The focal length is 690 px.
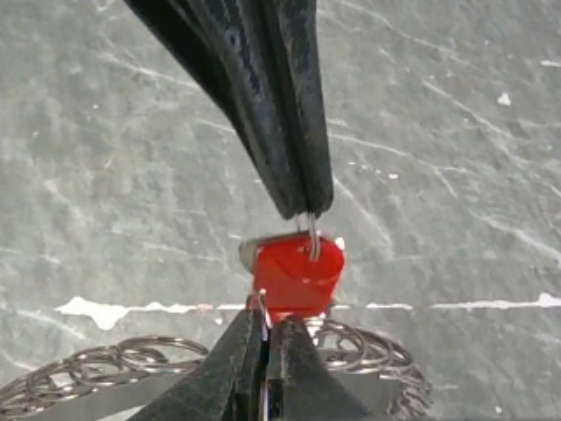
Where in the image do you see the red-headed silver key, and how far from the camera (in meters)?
(290,275), 0.152 meters

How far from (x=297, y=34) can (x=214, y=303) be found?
0.295 meters

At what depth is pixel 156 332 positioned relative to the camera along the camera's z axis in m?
0.392

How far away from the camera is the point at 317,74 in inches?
5.42

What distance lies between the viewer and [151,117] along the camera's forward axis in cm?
47.5

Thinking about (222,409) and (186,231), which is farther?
(186,231)

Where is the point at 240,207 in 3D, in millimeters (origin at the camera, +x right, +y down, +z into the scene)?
(-26, -2, 449)

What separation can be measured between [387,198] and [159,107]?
6.66 inches

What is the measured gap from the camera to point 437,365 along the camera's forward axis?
16.31 inches

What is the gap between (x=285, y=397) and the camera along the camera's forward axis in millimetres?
94

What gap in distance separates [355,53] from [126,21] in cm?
17.6

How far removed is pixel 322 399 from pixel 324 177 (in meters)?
0.064

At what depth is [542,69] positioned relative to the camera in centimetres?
58.1

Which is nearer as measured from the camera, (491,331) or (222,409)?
(222,409)

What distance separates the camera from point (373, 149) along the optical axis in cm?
49.8

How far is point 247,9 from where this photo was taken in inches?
5.05

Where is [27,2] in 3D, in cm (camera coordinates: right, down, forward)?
(-18.4, -15.1, 51.1)

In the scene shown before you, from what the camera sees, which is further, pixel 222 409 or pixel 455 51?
pixel 455 51
